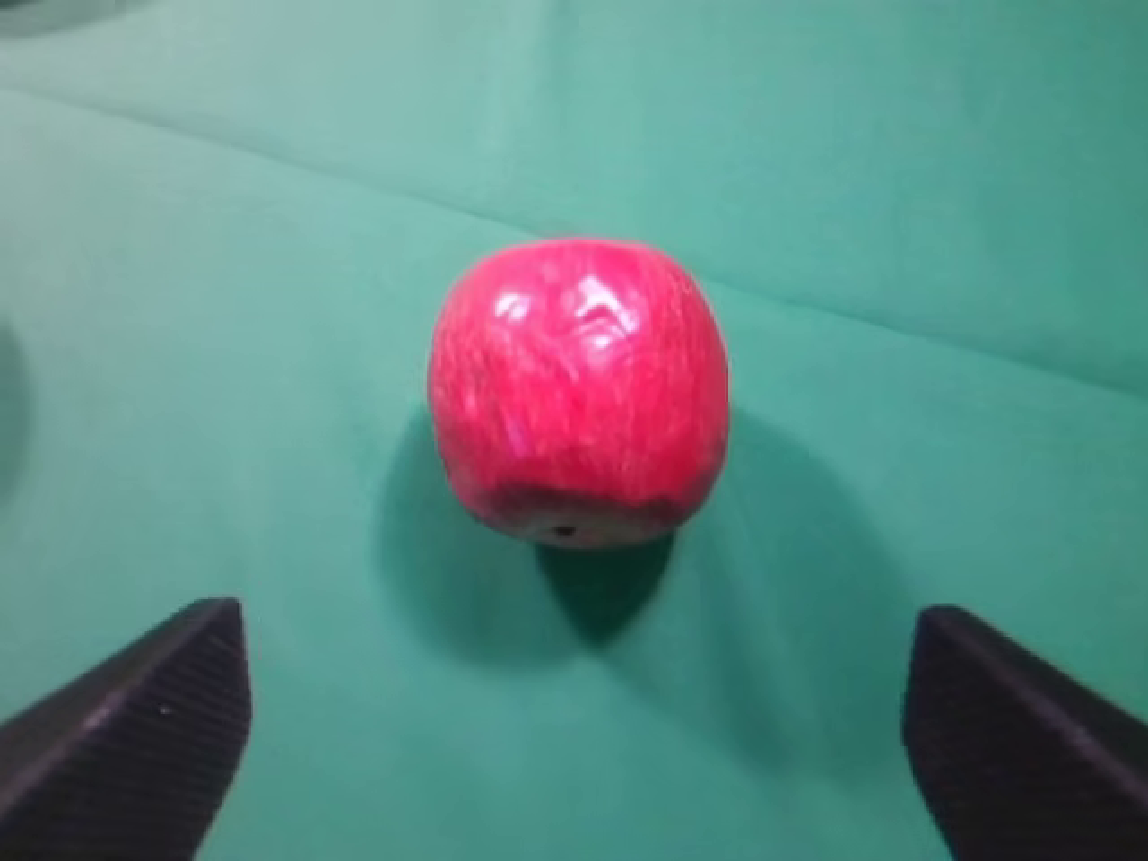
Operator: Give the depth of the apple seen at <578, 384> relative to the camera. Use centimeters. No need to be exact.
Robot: 20 centimeters
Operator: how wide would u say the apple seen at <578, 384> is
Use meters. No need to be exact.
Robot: 0.07 meters
